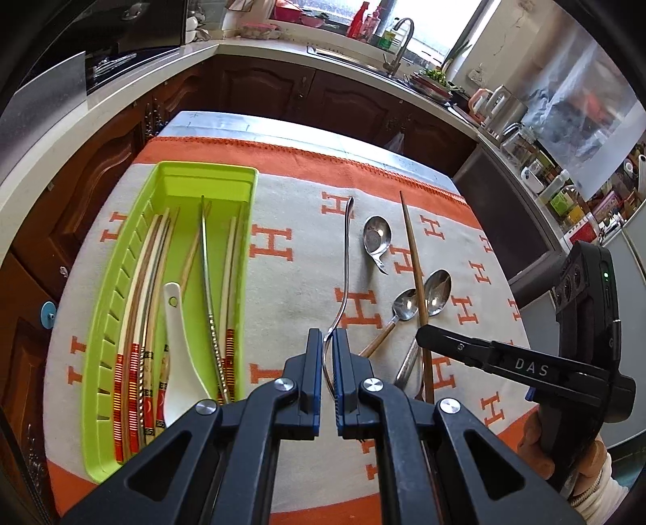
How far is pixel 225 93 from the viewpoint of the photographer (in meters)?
0.65

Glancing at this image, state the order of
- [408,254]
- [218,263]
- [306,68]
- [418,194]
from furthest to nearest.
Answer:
[306,68]
[418,194]
[408,254]
[218,263]

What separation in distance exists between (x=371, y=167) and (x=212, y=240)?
315 millimetres

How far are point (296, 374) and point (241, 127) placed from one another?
443 millimetres

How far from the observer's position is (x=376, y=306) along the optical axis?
0.859ft

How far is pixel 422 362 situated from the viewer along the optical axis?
24.1 cm

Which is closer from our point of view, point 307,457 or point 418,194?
point 307,457

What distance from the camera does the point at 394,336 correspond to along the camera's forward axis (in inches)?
9.77

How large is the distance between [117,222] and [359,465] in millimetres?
345

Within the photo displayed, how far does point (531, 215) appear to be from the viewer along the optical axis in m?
0.59

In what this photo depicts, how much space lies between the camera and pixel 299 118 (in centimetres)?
78.0

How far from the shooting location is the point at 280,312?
0.22 meters

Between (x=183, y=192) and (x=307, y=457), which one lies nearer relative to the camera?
(x=307, y=457)

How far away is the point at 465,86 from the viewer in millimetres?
987

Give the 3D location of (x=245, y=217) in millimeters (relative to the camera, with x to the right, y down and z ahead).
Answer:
(-78, -59, 244)

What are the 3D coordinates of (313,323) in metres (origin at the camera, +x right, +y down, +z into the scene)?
(-0.007, 0.045, 0.228)

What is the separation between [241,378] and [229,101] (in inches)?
36.10
